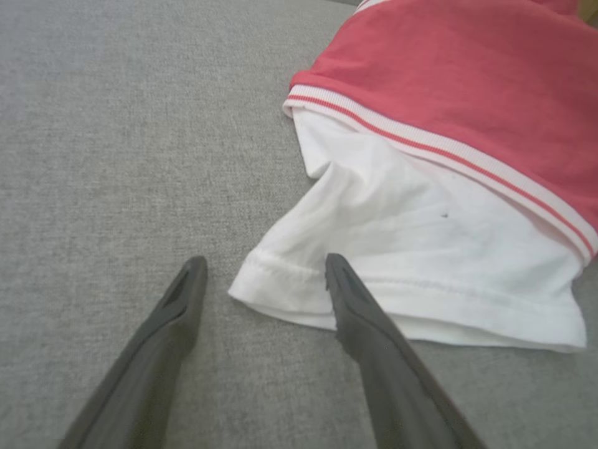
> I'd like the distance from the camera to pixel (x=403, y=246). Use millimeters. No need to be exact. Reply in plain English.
From the lens, pixel (x=403, y=246) is about 120mm away.
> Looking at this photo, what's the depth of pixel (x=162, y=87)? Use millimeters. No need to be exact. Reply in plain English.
Pixel (x=162, y=87) lies at roughly 139mm from the camera.
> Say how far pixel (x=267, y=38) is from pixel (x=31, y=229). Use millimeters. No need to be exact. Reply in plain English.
The direct distance between pixel (x=267, y=38) and pixel (x=31, y=229) works out to 173mm.
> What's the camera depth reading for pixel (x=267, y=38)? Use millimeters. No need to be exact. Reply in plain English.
The distance from the camera to pixel (x=267, y=38) comes out to 194mm.
